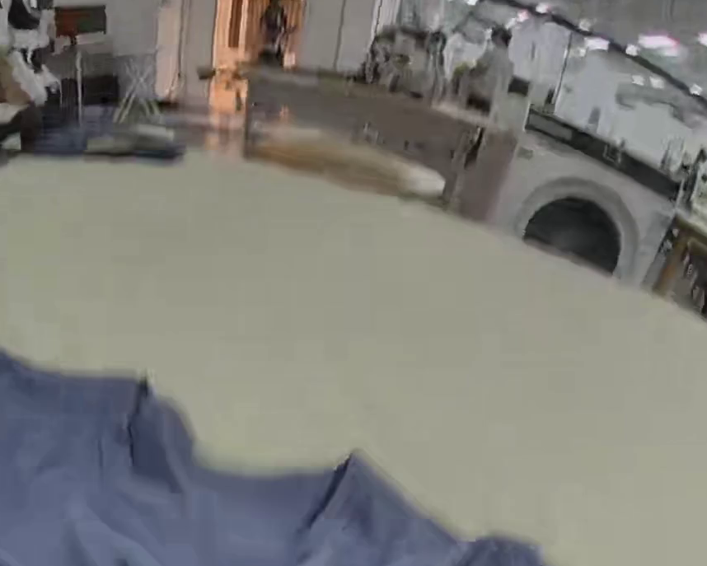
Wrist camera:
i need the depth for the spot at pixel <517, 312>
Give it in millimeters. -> 632 mm
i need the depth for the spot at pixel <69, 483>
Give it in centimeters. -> 21.2 cm
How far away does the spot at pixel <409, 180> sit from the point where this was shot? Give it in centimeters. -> 176.0 cm
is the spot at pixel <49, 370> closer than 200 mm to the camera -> nope
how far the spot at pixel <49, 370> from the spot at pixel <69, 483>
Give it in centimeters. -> 11.1 cm
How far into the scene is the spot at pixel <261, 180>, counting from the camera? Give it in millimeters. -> 839 mm
